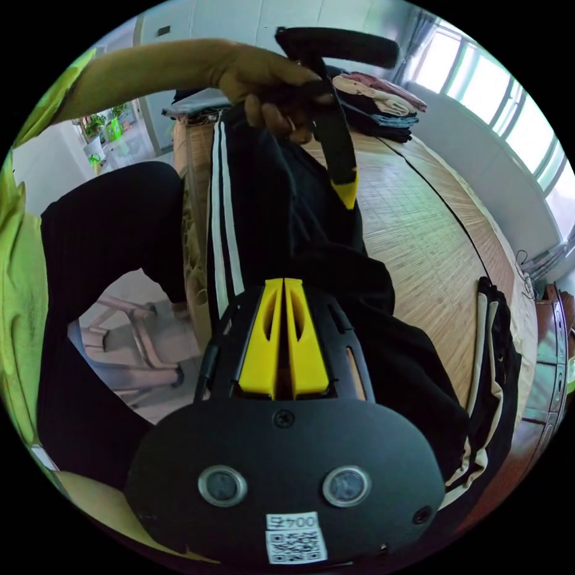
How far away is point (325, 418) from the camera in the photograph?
0.044 meters

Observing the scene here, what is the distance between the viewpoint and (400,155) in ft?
1.956

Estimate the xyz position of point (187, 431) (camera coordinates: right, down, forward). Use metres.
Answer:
(-0.032, 0.046, 0.038)

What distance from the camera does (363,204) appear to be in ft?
1.219

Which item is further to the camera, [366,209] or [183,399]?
[183,399]

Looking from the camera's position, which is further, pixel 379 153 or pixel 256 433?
pixel 379 153

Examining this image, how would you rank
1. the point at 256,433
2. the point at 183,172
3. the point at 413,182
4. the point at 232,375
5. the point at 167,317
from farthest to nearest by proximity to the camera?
1. the point at 167,317
2. the point at 413,182
3. the point at 183,172
4. the point at 232,375
5. the point at 256,433

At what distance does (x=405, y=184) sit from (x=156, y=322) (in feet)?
4.425

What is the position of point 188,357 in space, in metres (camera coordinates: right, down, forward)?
(-0.517, 0.366, 0.773)

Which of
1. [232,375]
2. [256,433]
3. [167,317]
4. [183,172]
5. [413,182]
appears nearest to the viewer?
[256,433]

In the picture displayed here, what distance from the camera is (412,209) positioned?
1.355 ft

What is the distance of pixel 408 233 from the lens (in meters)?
0.363

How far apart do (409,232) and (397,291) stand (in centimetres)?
19.4

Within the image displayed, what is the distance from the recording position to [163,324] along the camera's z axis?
812 millimetres

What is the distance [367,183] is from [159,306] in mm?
1151

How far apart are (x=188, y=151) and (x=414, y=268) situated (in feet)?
2.305

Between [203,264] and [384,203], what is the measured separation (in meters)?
0.465

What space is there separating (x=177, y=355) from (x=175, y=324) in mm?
173

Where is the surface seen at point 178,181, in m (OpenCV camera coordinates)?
(-0.271, -0.263, 0.331)

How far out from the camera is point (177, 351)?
2.538 feet

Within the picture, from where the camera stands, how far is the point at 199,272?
268 mm

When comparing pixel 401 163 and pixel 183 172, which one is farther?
pixel 401 163

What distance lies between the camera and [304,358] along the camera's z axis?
0.068 meters
